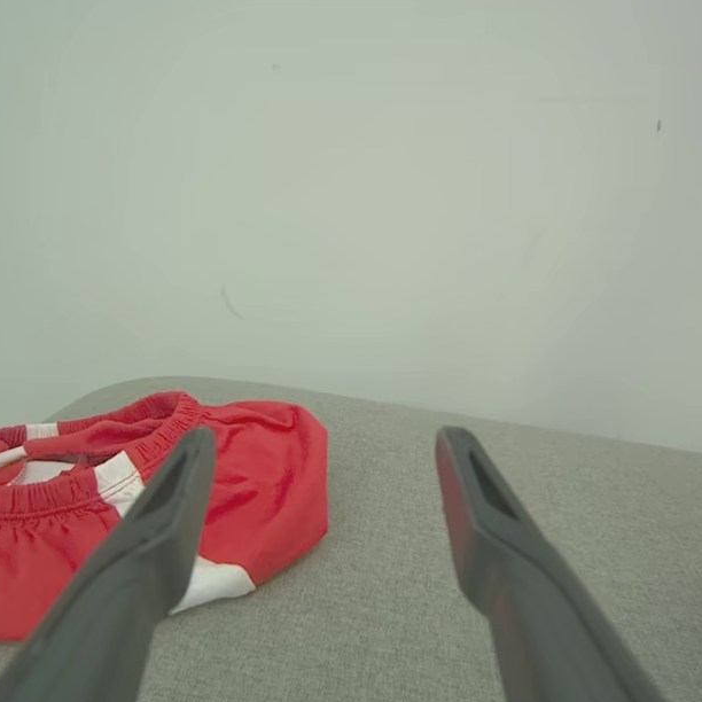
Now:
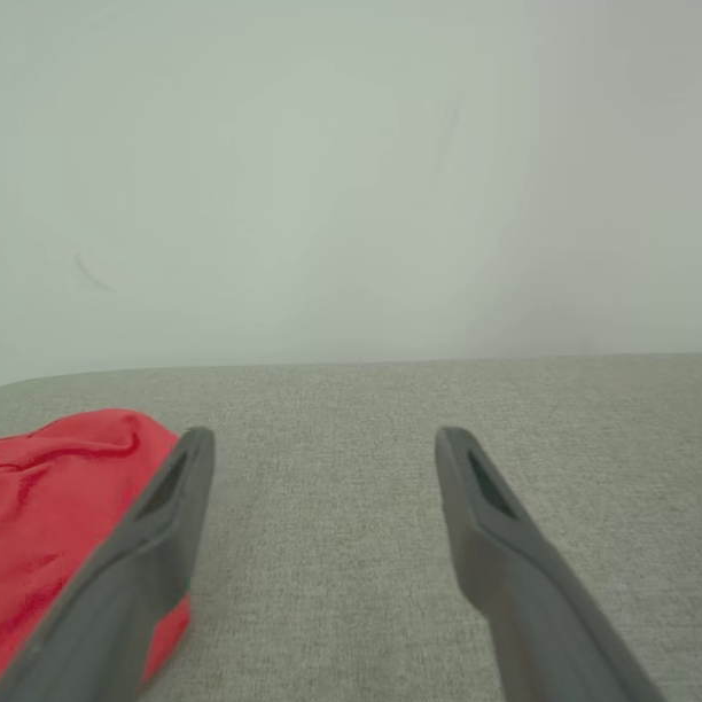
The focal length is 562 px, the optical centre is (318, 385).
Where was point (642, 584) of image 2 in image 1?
[619, 576]
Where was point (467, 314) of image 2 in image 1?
[524, 392]
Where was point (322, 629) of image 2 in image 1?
[405, 557]
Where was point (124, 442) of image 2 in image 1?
[288, 422]
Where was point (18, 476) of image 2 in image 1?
[226, 428]
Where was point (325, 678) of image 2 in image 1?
[405, 582]
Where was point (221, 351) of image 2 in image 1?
[317, 384]
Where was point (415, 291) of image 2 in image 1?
[484, 366]
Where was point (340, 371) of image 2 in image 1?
[421, 412]
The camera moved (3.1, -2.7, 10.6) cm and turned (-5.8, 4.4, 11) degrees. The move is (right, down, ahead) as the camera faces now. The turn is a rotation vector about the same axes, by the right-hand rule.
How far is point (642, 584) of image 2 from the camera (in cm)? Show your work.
Match in image 1: (619, 576)
Lens distortion: small
With the camera's turn undone = (619, 576) rotated by (5.8, -4.4, -11) degrees = (583, 456)
Shift in y = 456 - 584 = -128 px
Pixels from centre = 456 - 385 = 71 px
Depth = (focal length * move down - pixels from centre * move ahead) / shift = (562 * (-2.7) - 71 * 10.6) / (-128) = (-1517.4 - 752.6) / (-128) = -2270 / (-128) = 17.7 cm
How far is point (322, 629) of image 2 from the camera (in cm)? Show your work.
Match in image 1: (405, 557)
Lens distortion: small
With the camera's turn undone = (405, 557) rotated by (5.8, -4.4, -11) degrees = (385, 480)
Shift in y = 480 - 629 = -149 px
Pixels from centre = 480 - 385 = 95 px
Depth = (focal length * move down - pixels from centre * move ahead) / shift = (562 * (-2.7) - 95 * 10.6) / (-149) = (-1517.4 - 1007) / (-149) = -2524.4 / (-149) = 16.9 cm
